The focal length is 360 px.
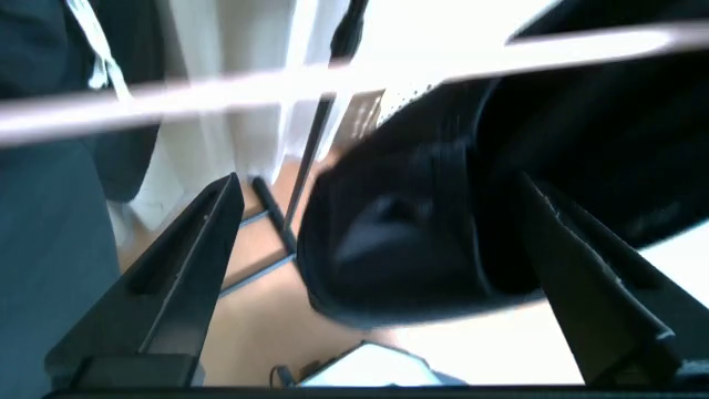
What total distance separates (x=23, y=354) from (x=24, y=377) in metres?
0.02

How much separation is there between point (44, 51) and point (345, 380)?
0.80 m

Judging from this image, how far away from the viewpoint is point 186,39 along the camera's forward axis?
52.4 centimetres

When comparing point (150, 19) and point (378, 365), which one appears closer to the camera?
point (150, 19)

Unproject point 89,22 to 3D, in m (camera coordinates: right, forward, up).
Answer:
(-0.191, 0.261, 0.129)

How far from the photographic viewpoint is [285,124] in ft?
3.06

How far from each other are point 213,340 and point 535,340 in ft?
3.60

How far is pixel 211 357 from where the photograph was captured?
98.2 cm

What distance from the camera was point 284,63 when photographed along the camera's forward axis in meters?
0.70

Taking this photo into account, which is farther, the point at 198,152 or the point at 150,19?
the point at 198,152

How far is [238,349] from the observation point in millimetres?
1008

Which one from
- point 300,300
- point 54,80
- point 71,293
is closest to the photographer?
point 54,80

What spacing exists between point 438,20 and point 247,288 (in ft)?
2.87

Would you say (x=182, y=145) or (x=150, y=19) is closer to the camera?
(x=150, y=19)

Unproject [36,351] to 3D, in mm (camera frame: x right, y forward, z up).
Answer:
(-266, 302, -129)

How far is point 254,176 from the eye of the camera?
1197 mm

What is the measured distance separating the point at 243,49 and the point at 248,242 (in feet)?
2.11

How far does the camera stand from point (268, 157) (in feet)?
3.53

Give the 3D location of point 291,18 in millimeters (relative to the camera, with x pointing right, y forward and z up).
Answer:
(-98, 598, 302)

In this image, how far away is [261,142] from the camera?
992 millimetres

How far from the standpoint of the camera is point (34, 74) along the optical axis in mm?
228

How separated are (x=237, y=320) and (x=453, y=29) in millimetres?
939

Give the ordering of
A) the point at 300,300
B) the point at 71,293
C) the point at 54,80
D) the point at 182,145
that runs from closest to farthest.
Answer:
1. the point at 54,80
2. the point at 71,293
3. the point at 182,145
4. the point at 300,300
